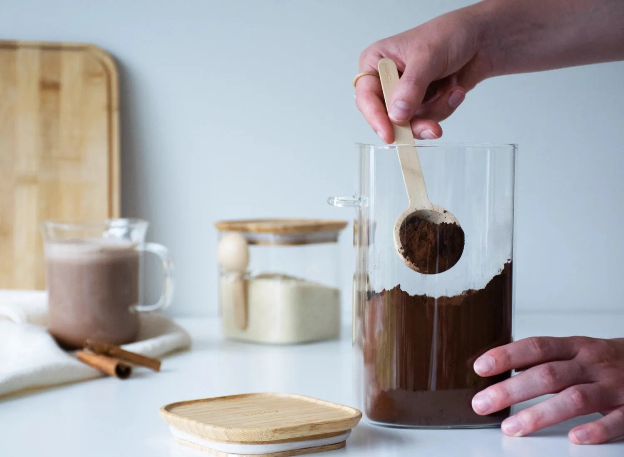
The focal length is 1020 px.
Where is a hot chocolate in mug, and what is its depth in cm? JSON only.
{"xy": [100, 280], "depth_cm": 82.6}
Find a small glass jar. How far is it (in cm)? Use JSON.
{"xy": [437, 305], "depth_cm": 59.6}
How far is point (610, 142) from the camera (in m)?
1.067
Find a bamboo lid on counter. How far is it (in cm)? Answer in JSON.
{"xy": [261, 423], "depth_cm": 57.0}
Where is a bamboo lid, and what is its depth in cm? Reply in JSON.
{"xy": [281, 226], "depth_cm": 89.4}
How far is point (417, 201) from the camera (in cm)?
59.7
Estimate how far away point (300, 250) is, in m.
0.912
